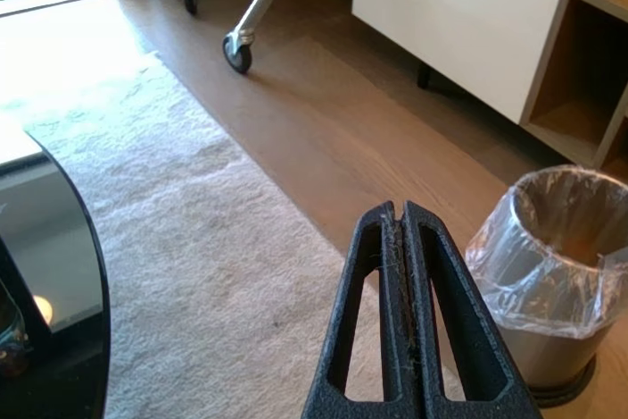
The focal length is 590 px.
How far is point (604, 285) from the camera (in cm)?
66.1
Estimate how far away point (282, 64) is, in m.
1.53
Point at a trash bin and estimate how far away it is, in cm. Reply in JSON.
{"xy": [548, 265], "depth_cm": 68.6}
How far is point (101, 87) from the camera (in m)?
1.41
